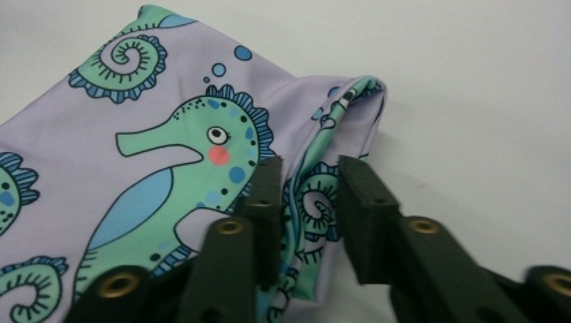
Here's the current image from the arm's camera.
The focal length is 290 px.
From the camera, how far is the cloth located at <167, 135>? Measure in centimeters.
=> Roughly 10.6 centimeters.
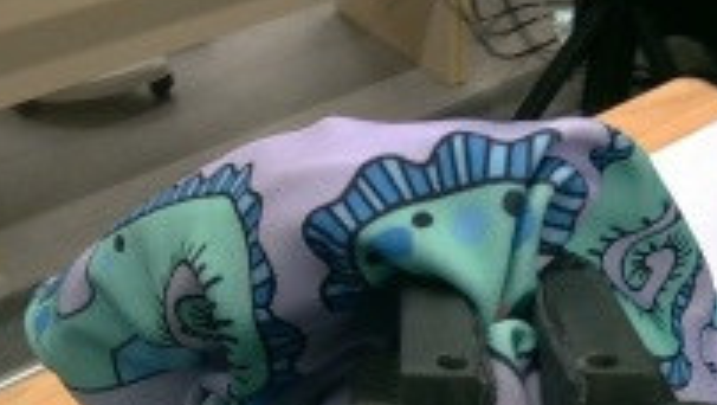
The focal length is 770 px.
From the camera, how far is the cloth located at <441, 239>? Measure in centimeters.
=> Roughly 9.6 centimeters.
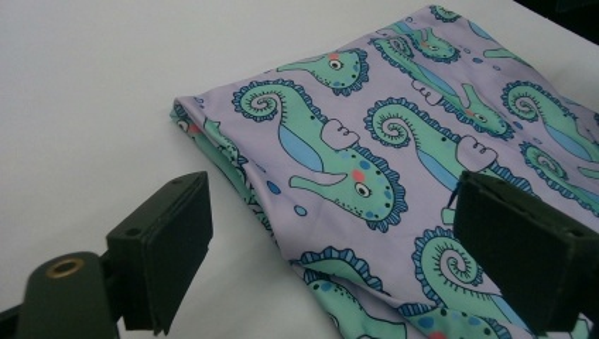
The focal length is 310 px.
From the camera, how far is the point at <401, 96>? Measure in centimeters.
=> Roughly 20.6 centimeters.
